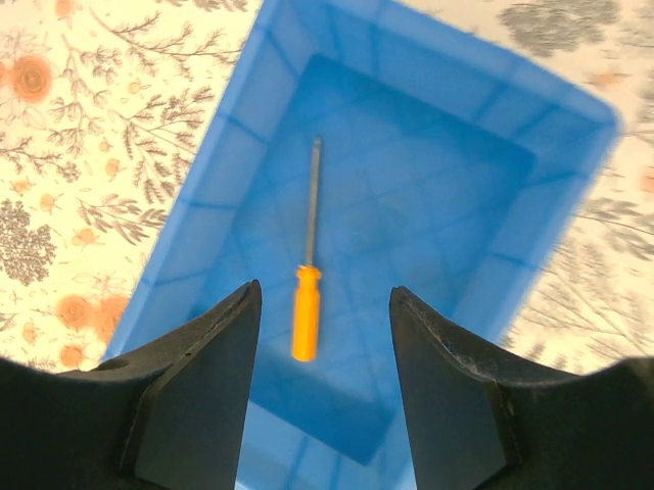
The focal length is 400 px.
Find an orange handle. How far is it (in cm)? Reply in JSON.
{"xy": [308, 295], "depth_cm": 29.2}
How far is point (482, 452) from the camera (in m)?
0.062
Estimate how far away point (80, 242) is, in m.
0.340
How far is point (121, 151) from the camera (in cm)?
33.1
